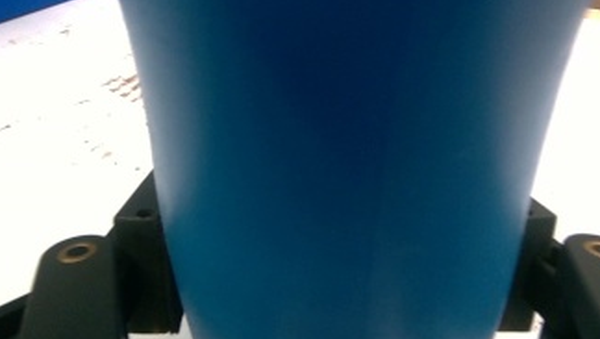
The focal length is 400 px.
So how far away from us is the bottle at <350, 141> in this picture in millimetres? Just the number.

46

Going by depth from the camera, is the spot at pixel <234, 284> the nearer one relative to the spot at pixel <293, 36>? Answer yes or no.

No.

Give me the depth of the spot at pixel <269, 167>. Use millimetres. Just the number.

49

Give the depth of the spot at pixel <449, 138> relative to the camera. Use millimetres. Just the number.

48

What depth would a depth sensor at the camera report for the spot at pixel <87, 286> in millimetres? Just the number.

62

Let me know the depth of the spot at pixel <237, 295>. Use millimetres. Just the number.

63

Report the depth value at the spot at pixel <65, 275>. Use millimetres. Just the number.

64

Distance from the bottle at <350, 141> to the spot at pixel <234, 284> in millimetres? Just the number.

31

